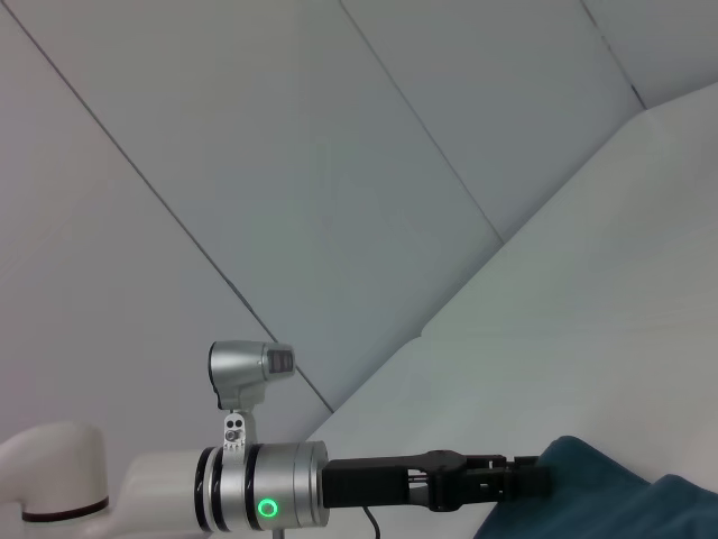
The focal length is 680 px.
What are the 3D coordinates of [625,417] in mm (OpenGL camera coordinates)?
(195, -109, -514)

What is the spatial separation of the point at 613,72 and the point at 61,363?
972mm

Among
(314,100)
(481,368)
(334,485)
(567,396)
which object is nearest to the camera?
(334,485)

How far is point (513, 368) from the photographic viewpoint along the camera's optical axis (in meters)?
0.696

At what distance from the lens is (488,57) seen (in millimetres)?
1069

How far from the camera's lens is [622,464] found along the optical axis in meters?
0.472

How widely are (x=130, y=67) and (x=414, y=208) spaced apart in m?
0.427

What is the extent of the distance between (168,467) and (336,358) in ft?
1.621

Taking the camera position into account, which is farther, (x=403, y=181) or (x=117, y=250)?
(x=403, y=181)

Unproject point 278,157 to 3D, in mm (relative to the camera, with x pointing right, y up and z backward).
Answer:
(-117, 155, -922)

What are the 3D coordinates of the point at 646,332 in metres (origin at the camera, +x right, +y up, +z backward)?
(0.243, -0.052, -0.593)

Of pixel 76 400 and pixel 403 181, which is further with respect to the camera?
pixel 403 181

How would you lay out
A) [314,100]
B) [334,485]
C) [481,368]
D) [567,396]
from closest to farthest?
1. [334,485]
2. [567,396]
3. [481,368]
4. [314,100]

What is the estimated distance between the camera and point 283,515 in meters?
0.455

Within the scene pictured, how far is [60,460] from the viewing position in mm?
455

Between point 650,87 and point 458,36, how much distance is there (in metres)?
0.361

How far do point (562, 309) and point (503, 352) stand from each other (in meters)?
0.079

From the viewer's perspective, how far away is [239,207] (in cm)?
89.7

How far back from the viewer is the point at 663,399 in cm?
50.4

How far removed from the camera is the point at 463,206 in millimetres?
1047

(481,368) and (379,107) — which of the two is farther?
(379,107)

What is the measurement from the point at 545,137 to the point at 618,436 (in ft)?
2.338

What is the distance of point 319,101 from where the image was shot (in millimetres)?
948
